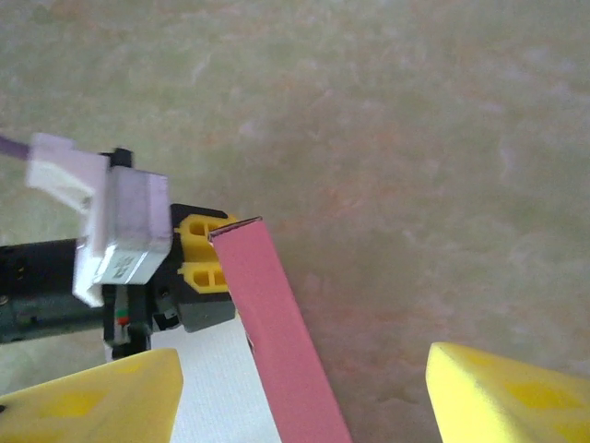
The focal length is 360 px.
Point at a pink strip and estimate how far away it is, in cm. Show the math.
Pixel: (301, 401)
Opposite edges: (254, 348), (305, 328)
Apparent size = √((305 - 254)² + (348 - 328)²) = 55 px
Physical size ≈ 2.6 cm
Distance = focal length · physical size / apparent size = 360 · 2.6 / 55 = 17.0 cm
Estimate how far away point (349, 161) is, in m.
0.321
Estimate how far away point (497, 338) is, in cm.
26.0
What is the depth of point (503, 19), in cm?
31.7
